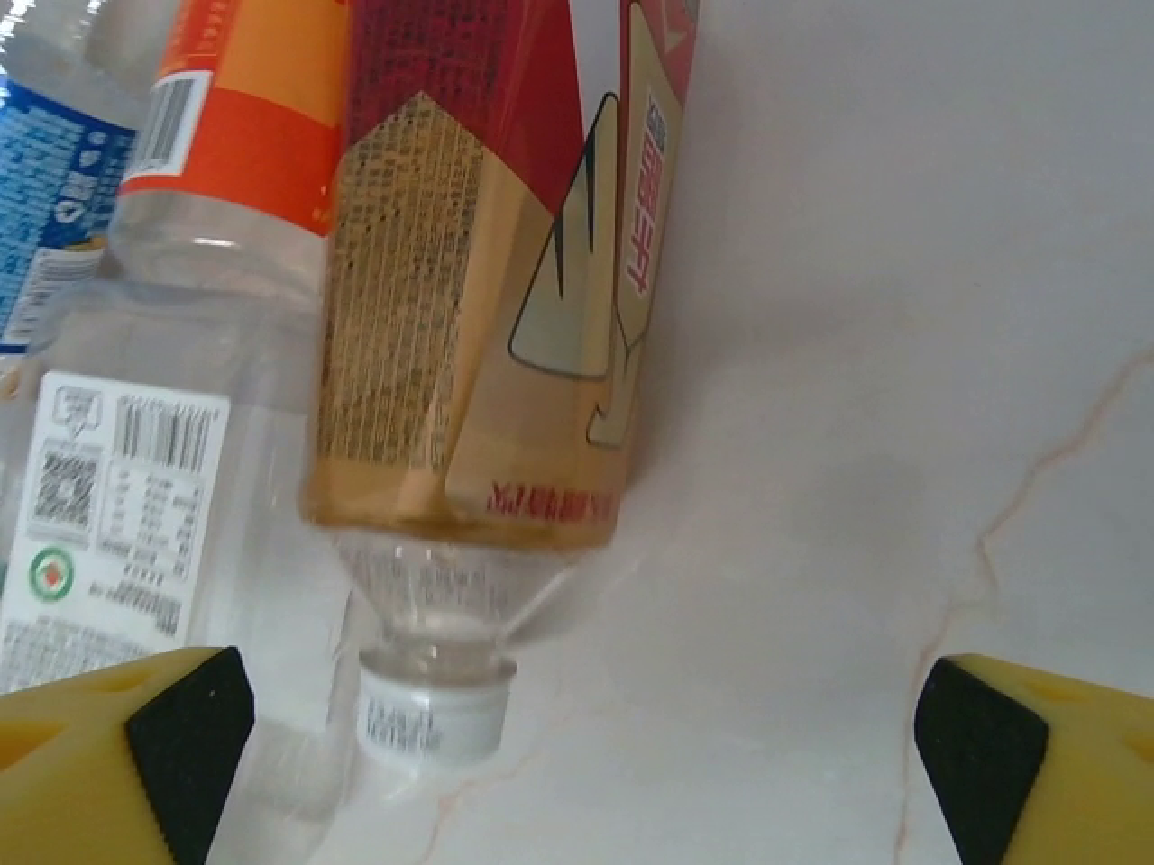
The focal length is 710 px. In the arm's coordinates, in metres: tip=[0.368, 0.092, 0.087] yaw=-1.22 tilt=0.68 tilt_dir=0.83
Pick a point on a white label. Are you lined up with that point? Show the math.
White label: pixel (127, 455)
Where the gripper would land, going straight down: (695, 618)
Offset right in the image ≈ -0.120 m
Offset up in the image ≈ 0.035 m
Image right, in the arm's axes = (cos(yaw), sin(yaw)) = (cos(-1.22), sin(-1.22)) = (0.344, -0.939)
Image up, in the arm's axes = (-sin(yaw), cos(yaw)) = (0.939, 0.344)
Move = offset right · image right + offset up · image up = -0.120 · (0.344, -0.939) + 0.035 · (0.939, 0.344) = (-0.008, 0.125) m
Target = tip + move = (0.368, 0.092) + (-0.008, 0.125) = (0.360, 0.217) m
Length of the move = √((-0.008)² + 0.125²) = 0.125 m
Lined up (within 0.02 m)? 0.125 ≥ 0.02, so no
